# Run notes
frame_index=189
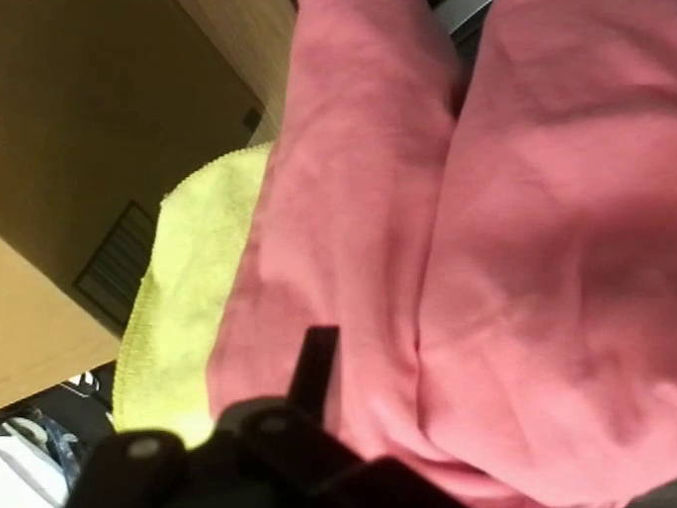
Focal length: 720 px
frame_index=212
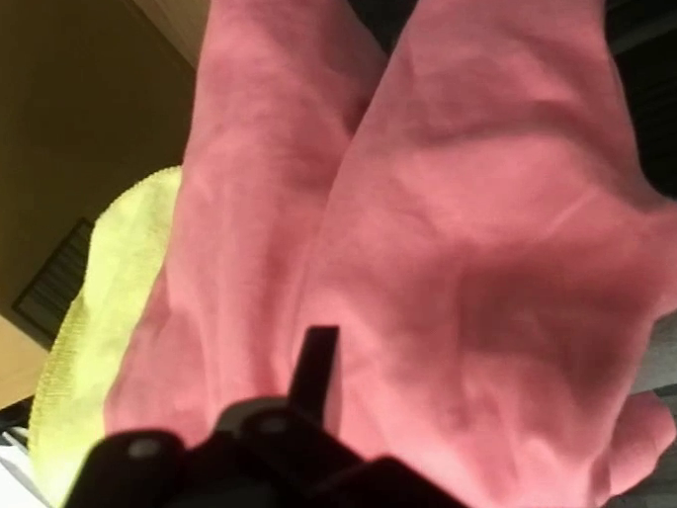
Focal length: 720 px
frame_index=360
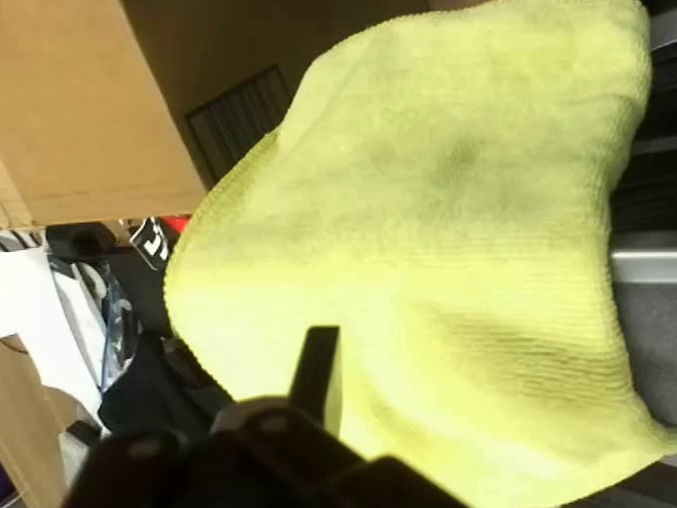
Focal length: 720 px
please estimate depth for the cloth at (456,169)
21.0cm

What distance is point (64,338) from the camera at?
104.9cm

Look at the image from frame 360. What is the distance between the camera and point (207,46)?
35.8cm

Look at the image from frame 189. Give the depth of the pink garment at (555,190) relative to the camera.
20.2cm

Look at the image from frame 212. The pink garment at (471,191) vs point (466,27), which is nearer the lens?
The pink garment at (471,191)

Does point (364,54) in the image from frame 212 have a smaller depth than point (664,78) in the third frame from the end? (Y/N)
N

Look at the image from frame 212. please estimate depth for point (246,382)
20.5cm

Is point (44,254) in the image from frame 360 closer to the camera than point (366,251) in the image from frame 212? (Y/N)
N

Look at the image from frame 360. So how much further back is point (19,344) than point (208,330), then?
101.3cm

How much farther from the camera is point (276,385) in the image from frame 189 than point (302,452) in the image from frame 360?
13.6cm

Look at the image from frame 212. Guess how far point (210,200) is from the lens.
24.0cm

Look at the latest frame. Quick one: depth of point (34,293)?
105.1cm

